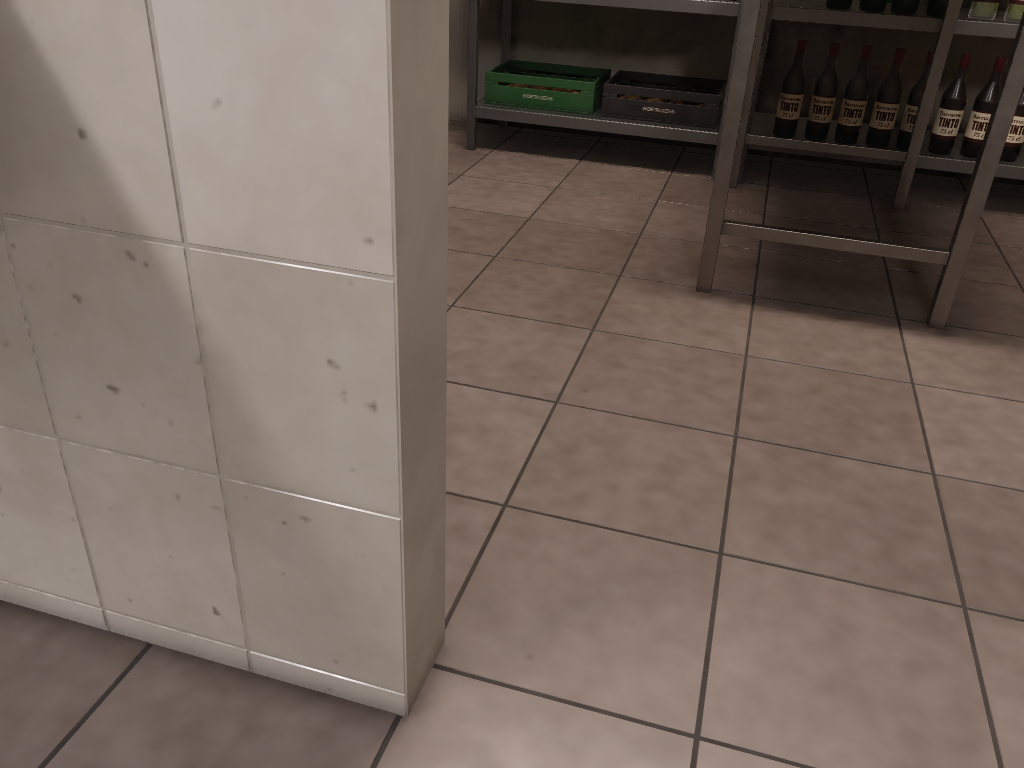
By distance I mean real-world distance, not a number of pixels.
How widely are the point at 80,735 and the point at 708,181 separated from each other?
8.289 ft

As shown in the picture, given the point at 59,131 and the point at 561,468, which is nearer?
the point at 59,131

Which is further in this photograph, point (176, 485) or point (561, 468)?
point (561, 468)

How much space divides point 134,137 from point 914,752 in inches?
40.20

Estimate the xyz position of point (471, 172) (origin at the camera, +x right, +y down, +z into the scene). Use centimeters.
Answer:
(-13.7, -71.5, 288.3)

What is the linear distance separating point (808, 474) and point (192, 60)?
1141mm

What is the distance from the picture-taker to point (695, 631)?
3.637 ft

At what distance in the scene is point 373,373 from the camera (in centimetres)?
75.7

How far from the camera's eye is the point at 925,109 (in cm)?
258.1

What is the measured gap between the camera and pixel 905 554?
1260 mm

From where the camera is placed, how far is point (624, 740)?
0.96 metres

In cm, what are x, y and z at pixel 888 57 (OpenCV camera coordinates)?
(131.6, -114.1, 298.1)

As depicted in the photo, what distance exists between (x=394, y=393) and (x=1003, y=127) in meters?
1.56

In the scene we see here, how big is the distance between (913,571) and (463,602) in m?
0.65

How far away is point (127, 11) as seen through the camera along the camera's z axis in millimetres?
661

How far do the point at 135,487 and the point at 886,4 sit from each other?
2622 mm

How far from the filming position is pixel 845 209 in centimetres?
270.8

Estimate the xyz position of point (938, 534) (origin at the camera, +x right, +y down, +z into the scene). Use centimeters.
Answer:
(65.2, 23.0, 130.4)

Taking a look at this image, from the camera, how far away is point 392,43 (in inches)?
24.29

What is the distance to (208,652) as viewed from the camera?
102.4 centimetres

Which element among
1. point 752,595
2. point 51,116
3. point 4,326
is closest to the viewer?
point 51,116

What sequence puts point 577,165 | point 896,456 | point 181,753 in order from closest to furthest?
point 181,753 → point 896,456 → point 577,165
